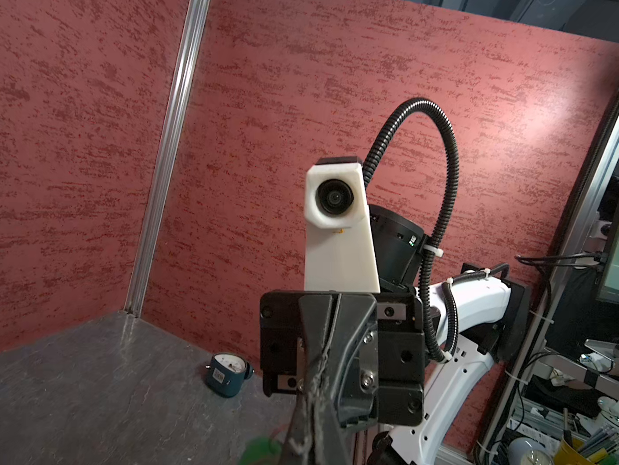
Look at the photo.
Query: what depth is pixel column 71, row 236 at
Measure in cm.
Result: 67.7 cm
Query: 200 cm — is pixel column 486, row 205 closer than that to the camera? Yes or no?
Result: yes
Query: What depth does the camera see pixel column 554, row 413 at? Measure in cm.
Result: 103.7 cm
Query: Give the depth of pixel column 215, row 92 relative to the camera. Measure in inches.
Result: 33.0 in
